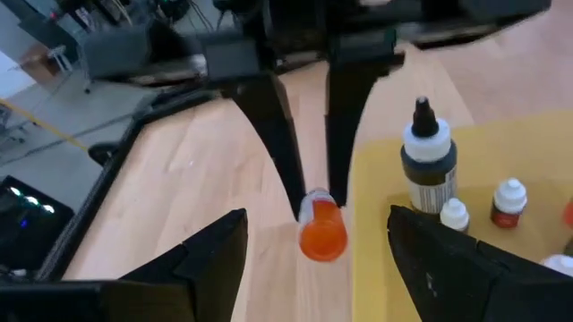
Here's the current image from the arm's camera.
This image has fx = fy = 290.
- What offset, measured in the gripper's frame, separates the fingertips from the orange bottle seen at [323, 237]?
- right by 0.4 cm, down by 1.3 cm and forward by 0.4 cm
